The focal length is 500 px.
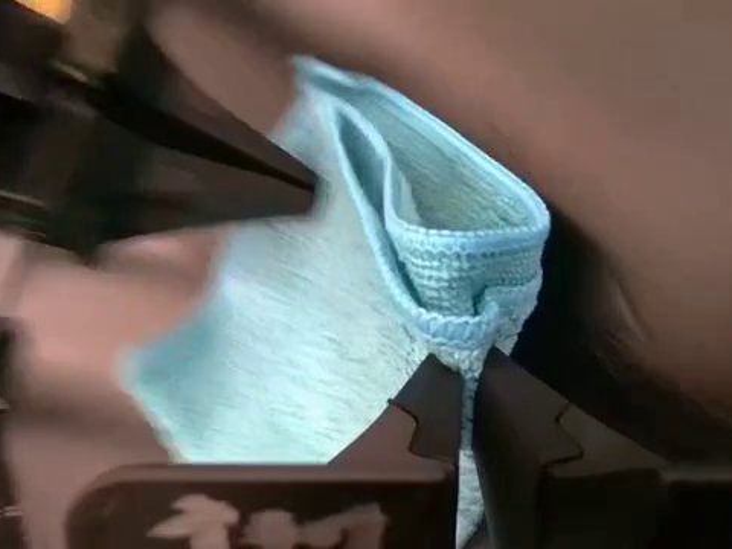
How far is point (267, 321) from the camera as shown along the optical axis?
7.68 inches

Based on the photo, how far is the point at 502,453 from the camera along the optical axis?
0.238 ft

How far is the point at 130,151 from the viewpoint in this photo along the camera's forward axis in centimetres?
15.5

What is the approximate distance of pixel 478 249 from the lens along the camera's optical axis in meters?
0.104

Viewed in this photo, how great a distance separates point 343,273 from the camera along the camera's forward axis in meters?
0.171

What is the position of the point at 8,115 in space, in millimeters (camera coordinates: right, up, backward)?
(-95, 43, -141)

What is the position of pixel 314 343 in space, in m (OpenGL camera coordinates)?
(-0.018, -0.025, -0.177)

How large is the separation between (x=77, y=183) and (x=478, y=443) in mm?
127

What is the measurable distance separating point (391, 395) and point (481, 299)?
0.057m

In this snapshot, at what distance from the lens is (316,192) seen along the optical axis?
18.0 cm

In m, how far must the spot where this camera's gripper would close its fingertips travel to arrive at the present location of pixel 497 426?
0.033

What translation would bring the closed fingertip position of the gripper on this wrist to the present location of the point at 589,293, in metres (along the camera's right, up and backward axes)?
(0.033, 0.014, -0.007)

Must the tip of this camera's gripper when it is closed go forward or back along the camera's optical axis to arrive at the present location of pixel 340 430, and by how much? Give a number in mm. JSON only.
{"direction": "forward", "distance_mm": 55}

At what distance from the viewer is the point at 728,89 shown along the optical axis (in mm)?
98

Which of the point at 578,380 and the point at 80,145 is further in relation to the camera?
the point at 80,145

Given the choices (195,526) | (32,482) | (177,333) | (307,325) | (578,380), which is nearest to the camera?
(195,526)

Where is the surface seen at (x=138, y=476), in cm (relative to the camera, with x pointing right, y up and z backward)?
(-1.6, -1.4, -3.6)

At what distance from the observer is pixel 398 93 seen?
6.36 inches

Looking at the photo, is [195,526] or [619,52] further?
[619,52]

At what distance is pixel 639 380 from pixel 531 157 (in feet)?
0.206

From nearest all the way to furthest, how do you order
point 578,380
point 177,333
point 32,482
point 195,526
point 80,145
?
point 195,526, point 578,380, point 80,145, point 177,333, point 32,482

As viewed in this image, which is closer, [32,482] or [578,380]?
[578,380]

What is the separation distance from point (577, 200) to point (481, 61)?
0.056 meters

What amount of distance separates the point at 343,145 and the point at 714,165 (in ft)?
0.353

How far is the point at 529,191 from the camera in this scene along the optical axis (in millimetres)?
124

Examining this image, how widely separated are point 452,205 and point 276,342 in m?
0.088

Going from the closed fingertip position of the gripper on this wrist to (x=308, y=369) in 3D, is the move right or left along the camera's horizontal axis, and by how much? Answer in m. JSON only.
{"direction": "left", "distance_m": 0.041}
